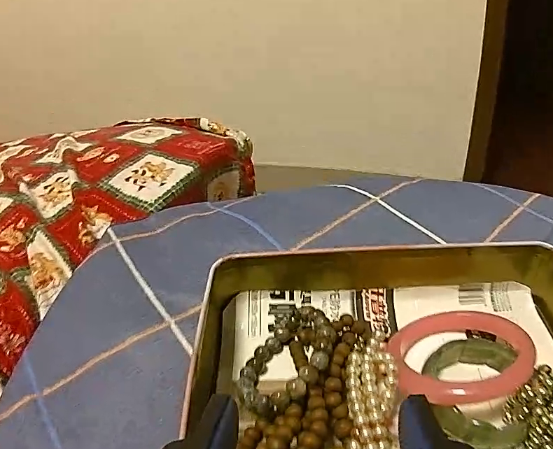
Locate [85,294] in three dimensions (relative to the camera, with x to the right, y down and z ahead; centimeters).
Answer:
(-12.8, 4.3, 26.6)

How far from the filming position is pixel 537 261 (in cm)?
22.4

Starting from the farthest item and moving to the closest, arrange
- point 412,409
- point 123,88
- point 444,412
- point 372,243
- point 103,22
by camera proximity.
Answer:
point 123,88 > point 103,22 > point 372,243 > point 444,412 > point 412,409

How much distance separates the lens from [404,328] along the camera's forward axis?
8.76 inches

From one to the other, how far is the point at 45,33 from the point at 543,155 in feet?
7.70

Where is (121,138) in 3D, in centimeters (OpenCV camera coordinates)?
(-20.4, -11.7, 53.6)

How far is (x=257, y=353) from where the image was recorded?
0.722ft

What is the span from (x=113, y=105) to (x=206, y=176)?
123.4 centimetres

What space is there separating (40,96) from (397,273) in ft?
5.77

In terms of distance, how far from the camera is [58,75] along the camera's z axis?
4.805 feet

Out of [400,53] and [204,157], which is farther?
[400,53]

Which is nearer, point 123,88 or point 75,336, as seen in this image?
point 75,336

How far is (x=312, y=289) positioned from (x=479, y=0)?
120.9 centimetres

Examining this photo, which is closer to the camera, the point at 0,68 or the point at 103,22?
the point at 103,22

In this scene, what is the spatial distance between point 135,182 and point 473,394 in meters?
0.37

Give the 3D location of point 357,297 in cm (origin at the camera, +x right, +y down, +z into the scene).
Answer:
(4.7, 4.2, 24.6)

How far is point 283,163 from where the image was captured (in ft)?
4.96

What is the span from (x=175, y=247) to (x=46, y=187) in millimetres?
219

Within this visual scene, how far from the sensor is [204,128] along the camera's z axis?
59.3 cm

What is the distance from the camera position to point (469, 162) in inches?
53.00

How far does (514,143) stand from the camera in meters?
2.02

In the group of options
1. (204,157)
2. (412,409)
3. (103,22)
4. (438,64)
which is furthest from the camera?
(103,22)

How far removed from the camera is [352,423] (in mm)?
173
